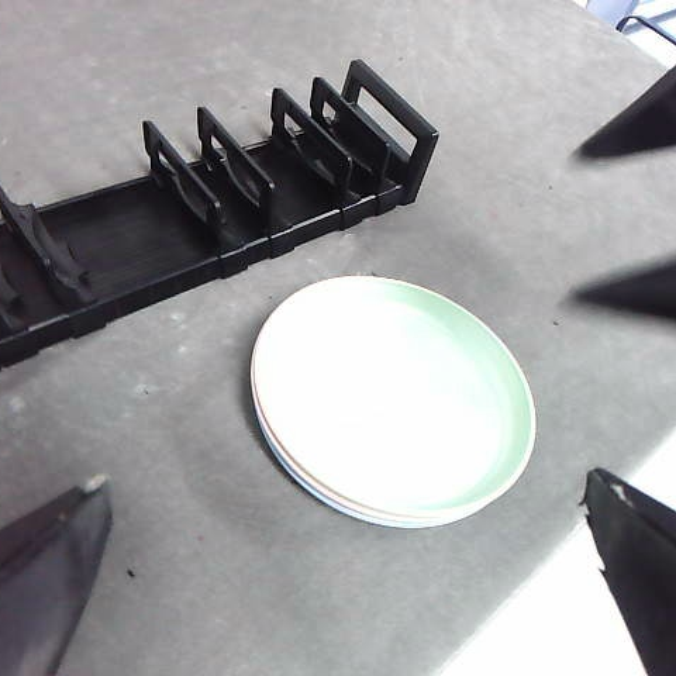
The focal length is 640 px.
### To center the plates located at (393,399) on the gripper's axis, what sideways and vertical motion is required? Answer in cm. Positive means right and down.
[3.1, 13.9]

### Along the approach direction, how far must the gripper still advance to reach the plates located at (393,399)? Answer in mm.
328

